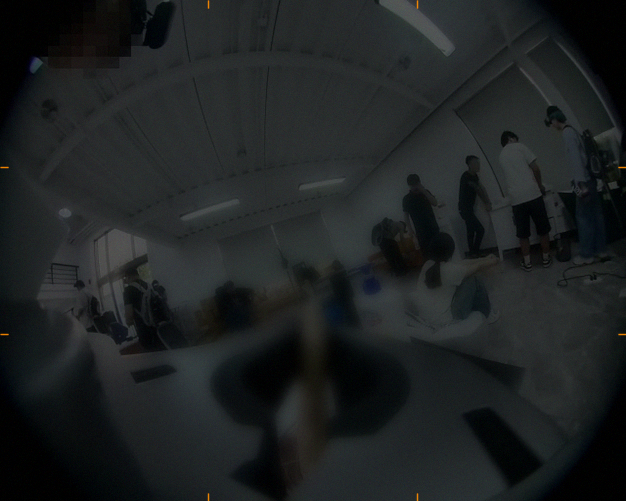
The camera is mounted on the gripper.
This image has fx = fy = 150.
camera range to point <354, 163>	10 feet.
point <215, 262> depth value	12 feet.
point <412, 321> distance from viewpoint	3 feet.
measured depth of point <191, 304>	11 feet.
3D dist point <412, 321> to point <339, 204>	16 feet.
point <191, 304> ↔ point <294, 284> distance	10 feet.
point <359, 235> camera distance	17 feet.
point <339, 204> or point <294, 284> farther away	Point <339, 204>.
